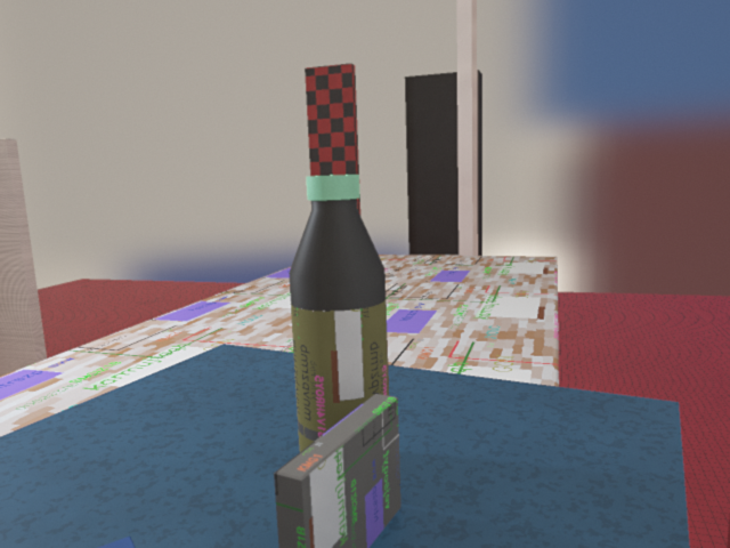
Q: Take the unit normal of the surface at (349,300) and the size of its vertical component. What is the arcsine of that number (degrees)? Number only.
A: 0
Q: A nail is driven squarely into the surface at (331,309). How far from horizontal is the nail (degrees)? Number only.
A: 1
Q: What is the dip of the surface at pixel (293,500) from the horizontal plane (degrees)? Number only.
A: 90
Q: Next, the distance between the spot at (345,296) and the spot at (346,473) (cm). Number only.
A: 9
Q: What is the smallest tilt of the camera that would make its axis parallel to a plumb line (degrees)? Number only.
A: 80
